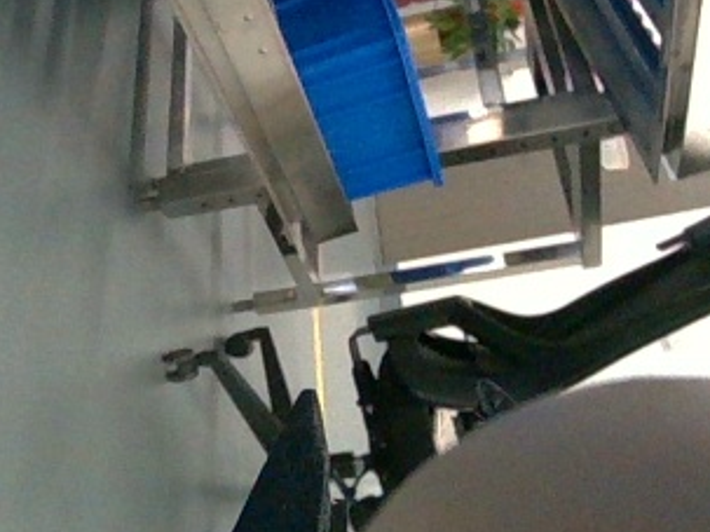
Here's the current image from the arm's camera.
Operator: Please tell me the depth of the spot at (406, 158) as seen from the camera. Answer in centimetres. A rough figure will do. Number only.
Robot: 143
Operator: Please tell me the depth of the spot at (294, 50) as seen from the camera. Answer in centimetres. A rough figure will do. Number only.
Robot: 124
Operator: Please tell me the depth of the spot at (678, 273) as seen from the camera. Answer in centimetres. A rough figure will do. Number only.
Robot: 166
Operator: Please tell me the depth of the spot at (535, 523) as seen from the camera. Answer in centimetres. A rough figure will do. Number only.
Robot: 8
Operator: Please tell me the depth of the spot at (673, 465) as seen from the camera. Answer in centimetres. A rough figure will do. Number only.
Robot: 9
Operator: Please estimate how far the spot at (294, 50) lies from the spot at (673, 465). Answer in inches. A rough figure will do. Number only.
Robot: 47
